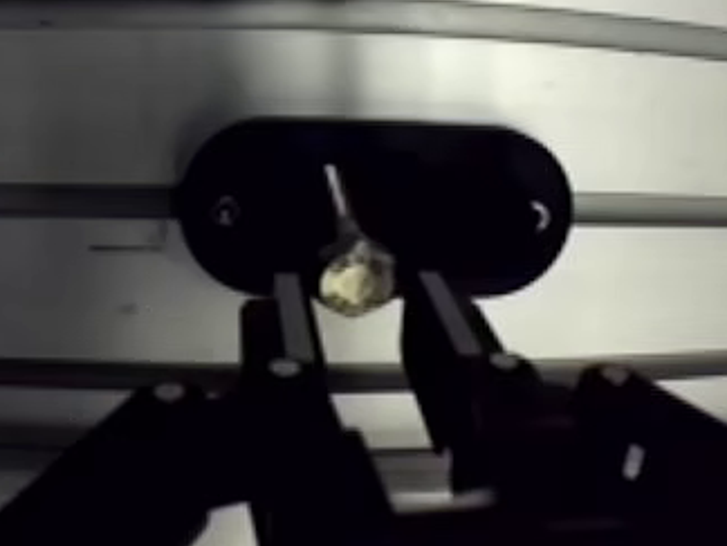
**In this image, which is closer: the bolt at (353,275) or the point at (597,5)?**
the bolt at (353,275)

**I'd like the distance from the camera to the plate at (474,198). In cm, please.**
Looks like 21.9 cm.

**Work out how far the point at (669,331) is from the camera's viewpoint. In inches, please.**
I'd estimate 10.2 in.

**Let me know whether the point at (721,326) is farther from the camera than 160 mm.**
yep

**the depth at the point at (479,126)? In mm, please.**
That's 223 mm.

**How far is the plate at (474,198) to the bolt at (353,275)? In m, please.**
Around 0.050 m.

